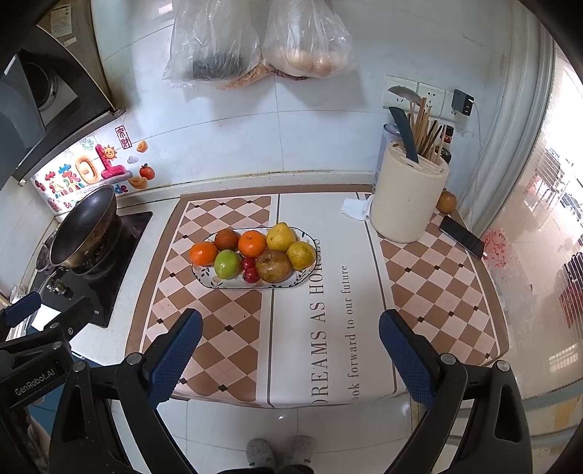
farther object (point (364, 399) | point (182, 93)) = point (182, 93)
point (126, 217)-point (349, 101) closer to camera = point (349, 101)
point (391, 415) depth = 81 cm
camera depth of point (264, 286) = 44 cm
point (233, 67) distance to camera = 31 cm
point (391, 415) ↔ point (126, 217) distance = 145 cm
